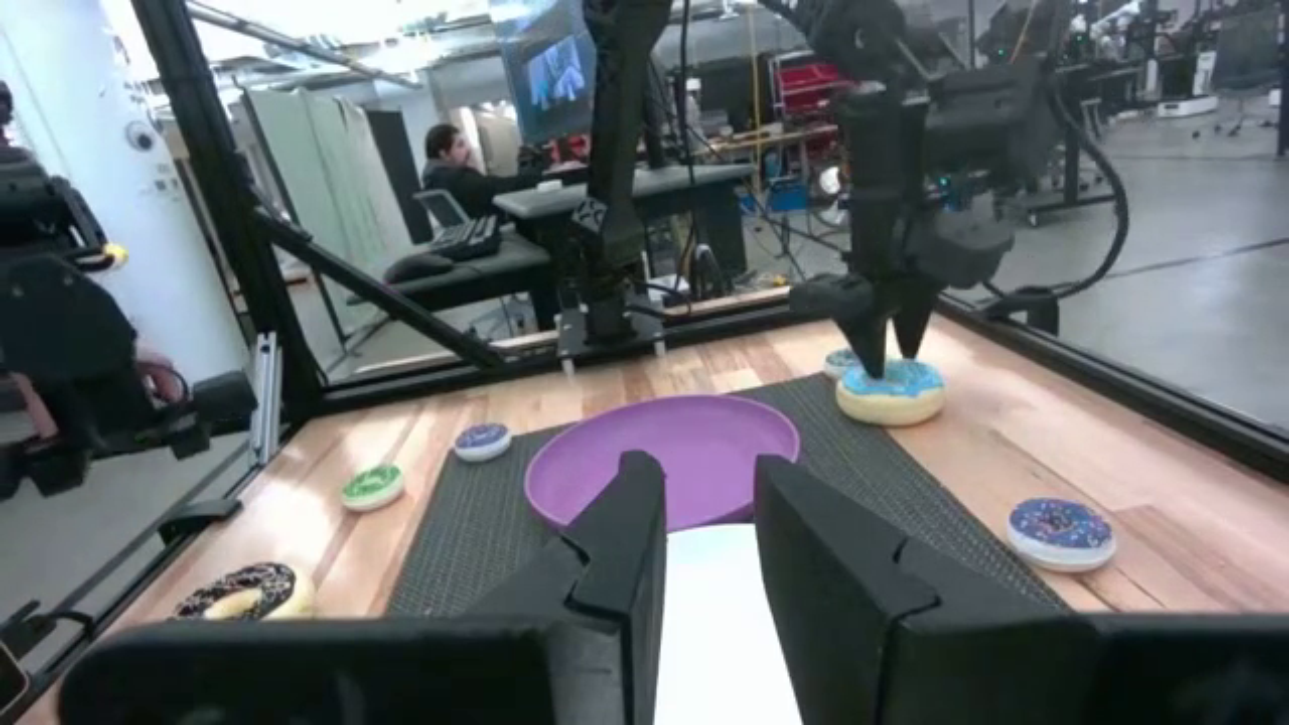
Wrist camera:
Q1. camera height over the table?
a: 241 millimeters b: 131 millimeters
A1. a

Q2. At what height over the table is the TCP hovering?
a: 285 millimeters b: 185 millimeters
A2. b

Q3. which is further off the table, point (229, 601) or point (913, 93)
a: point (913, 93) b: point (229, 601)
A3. a

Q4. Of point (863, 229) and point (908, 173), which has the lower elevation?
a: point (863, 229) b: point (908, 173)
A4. a

